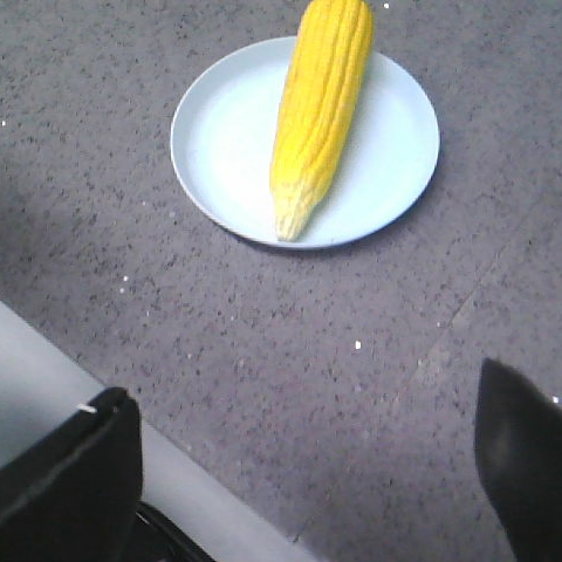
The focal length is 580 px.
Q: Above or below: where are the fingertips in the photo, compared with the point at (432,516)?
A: above
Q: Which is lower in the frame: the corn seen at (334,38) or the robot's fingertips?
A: the robot's fingertips
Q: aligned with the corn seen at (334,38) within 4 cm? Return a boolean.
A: false
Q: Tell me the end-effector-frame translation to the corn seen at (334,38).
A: right 1.7 cm, up 7.8 cm and forward 31.3 cm
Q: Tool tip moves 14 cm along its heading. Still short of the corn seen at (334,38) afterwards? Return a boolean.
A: true
